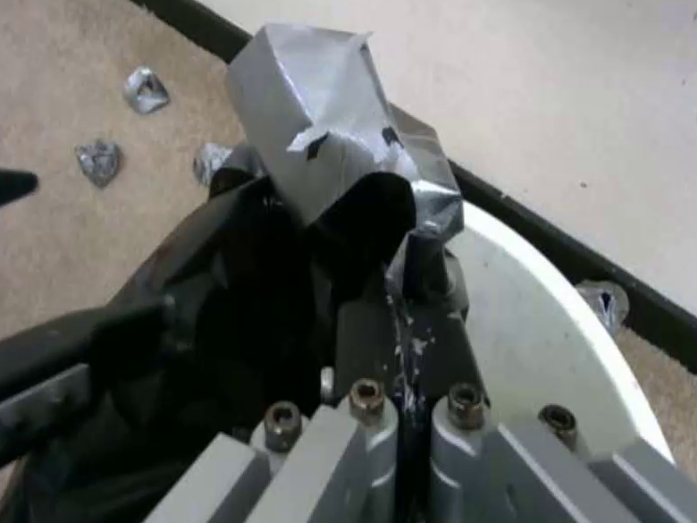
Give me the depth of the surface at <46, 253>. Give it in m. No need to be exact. 0.52 meters from the camera.
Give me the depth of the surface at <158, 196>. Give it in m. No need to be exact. 0.56 meters from the camera.
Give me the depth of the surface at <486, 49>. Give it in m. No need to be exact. 0.42 meters from the camera.
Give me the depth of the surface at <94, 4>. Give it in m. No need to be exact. 0.68 meters from the camera.
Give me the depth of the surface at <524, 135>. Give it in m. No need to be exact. 0.45 meters from the camera.
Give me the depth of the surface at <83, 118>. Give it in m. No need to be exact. 0.60 meters from the camera.
